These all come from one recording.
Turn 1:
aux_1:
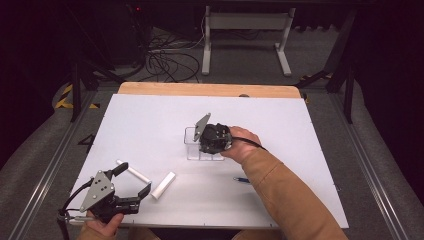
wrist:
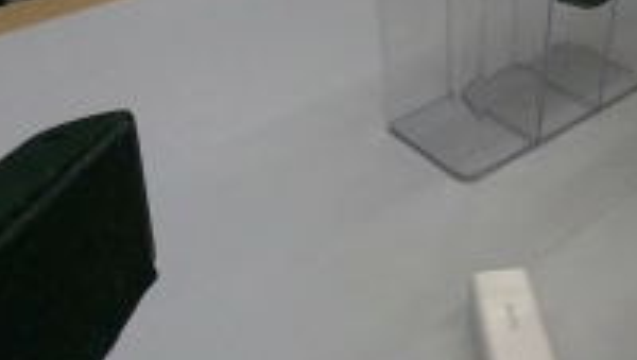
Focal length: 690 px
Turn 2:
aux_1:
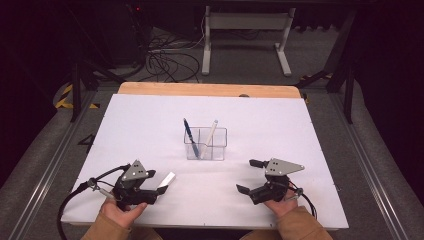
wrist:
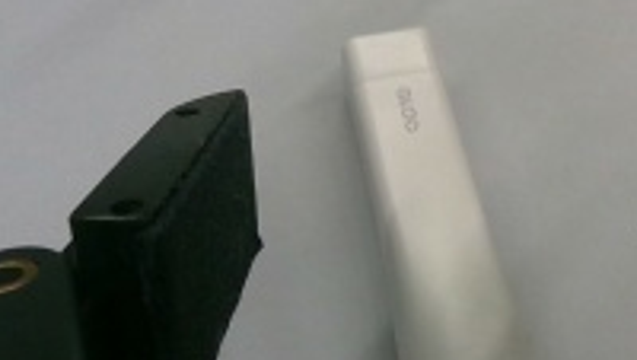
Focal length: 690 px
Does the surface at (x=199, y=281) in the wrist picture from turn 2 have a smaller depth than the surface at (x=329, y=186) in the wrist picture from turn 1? Yes
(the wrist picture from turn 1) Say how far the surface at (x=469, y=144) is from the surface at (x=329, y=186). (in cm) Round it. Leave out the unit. 6
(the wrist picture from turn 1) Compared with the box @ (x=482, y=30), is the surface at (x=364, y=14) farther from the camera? Yes
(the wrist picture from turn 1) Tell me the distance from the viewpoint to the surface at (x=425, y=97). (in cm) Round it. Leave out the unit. 29
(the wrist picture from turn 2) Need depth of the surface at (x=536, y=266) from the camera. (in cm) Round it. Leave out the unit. 15
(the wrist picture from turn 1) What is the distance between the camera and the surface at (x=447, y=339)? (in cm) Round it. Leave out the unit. 23
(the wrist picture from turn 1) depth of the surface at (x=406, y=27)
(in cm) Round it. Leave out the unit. 28
